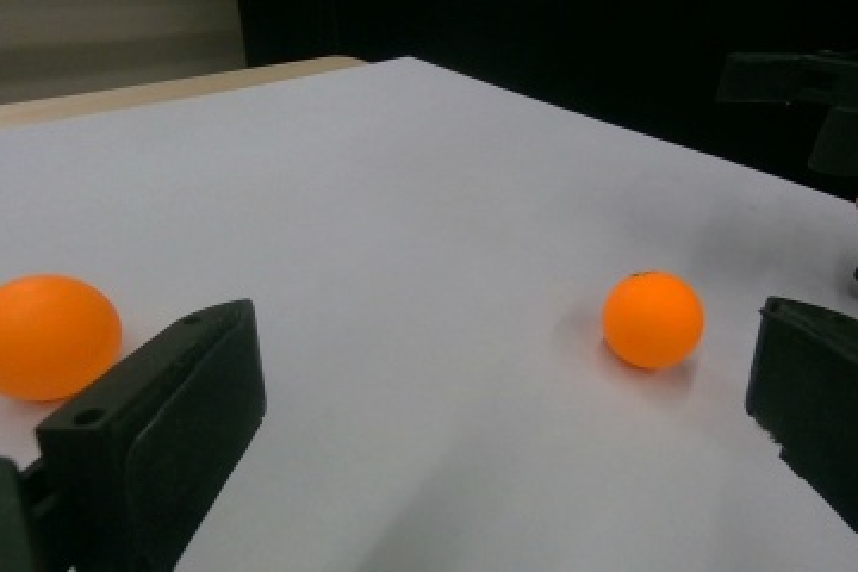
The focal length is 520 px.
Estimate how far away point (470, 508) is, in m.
0.16
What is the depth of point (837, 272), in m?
0.32
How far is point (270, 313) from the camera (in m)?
0.22
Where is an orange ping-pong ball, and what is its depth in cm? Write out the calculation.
Pixel: (41, 327)
Edges: (40, 275), (40, 399)
Apparent size = 399 − 275 = 124 px
True size ≈ 3.8 cm
Depth = focal length × true size ÷ apparent size = 520 × 3.8 ÷ 124 = 15.9 cm
